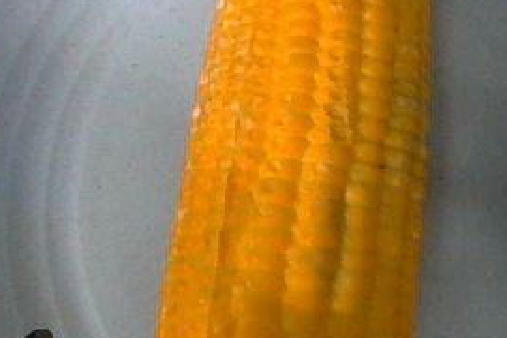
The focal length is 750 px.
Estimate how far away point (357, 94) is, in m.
0.143
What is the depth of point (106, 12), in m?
0.192
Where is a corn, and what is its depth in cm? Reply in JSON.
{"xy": [290, 284], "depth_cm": 13.3}
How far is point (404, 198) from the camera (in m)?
0.143
